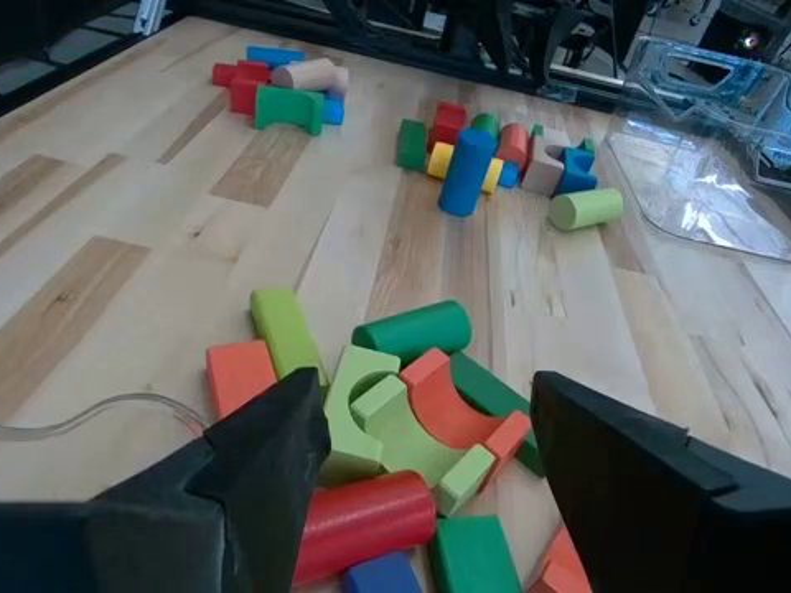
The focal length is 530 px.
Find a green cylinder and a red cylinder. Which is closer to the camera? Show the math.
Green cylinder: at (427, 328), depth: about 28.5 cm
Red cylinder: at (373, 518), depth: about 20.0 cm
Depths: 20.0 < 28.5
Closer to the camera: red cylinder
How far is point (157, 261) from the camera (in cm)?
32.6
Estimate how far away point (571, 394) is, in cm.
8.9
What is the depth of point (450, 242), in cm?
40.1
